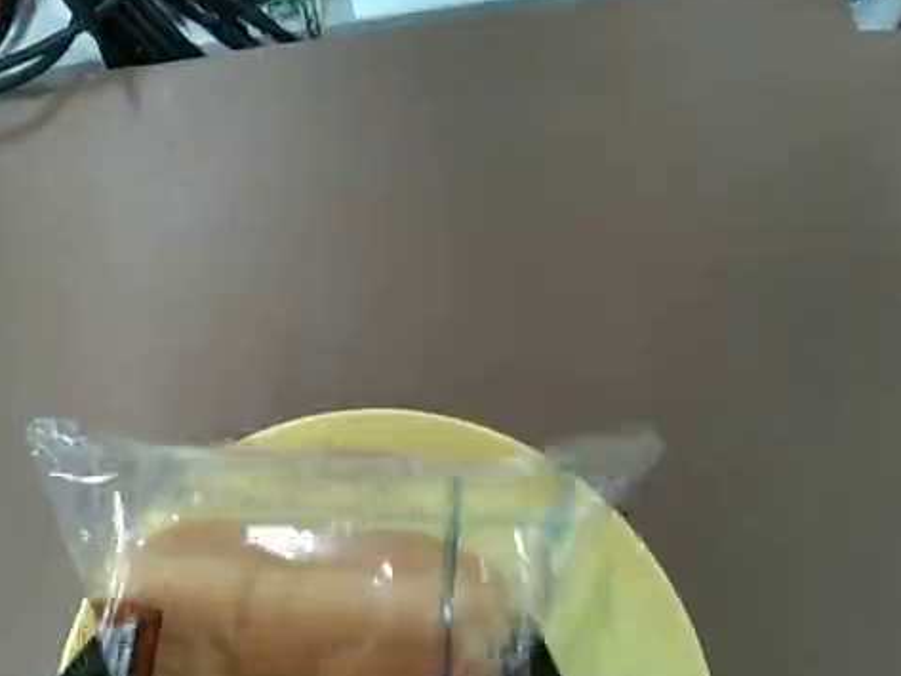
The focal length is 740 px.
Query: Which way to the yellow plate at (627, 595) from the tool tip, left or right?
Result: right
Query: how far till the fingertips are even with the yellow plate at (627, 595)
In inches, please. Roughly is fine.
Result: 2
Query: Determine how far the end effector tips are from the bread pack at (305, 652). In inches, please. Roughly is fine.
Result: 1
